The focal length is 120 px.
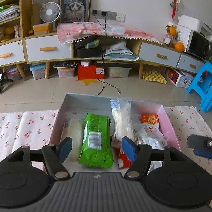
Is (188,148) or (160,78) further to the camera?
(160,78)

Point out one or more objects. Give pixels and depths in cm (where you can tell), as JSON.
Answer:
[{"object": "white box", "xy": [169, 120]}, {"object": "long cabinet", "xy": [49, 49], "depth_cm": 77.4}, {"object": "red packet", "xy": [123, 159], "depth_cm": 20.7}, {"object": "orange lotus-root packet", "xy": [151, 124], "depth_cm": 29.2}, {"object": "green packet", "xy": [96, 140], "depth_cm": 19.5}, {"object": "black cable", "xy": [104, 82]}]

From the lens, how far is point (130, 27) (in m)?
1.007

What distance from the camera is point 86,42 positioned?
80.1 cm

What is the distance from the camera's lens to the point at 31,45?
71.3cm

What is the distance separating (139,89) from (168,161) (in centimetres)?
102.2

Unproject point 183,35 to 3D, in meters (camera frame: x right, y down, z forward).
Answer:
(0.813, -0.728, 0.896)

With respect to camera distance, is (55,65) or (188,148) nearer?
(188,148)

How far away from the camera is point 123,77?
1.143 m

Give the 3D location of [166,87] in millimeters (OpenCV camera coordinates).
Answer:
(643, -203, 1170)

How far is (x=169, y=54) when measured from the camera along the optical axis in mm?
977

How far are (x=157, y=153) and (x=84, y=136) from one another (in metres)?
0.153

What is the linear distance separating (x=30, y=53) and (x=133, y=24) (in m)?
0.996

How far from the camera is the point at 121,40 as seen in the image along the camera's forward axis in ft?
3.119

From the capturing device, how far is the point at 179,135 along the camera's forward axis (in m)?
0.293

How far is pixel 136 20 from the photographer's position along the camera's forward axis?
38.56 inches

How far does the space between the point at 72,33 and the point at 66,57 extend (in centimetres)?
20.4

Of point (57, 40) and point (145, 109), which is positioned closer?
point (145, 109)
